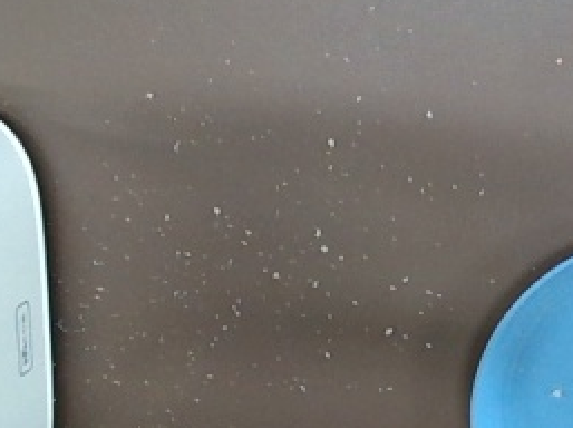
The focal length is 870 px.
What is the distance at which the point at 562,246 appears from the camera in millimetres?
432

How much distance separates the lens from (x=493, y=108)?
1.390 feet

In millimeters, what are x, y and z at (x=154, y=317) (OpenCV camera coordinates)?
(-70, 57, 478)

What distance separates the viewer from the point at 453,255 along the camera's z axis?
0.443 metres

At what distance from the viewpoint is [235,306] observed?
46.9 centimetres

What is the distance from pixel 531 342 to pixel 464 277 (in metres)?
0.049

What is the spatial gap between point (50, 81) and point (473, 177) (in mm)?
220

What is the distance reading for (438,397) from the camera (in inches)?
18.17

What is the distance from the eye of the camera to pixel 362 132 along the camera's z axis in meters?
0.437

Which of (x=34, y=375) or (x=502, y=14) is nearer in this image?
(x=502, y=14)

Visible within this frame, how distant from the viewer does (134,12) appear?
17.43 inches

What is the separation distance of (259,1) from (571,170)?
176 millimetres

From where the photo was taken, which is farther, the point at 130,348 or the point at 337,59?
the point at 130,348

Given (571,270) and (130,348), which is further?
(130,348)

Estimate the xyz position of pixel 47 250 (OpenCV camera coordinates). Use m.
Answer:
(-0.126, 0.020, 0.479)

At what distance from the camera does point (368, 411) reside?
47.0 centimetres

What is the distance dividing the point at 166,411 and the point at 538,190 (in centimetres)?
23.8

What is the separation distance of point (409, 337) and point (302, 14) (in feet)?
0.575

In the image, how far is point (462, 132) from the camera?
1.407 feet

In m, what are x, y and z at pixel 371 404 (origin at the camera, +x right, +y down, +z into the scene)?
(0.047, 0.105, 0.469)

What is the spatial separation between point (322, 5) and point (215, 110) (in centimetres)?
7.5
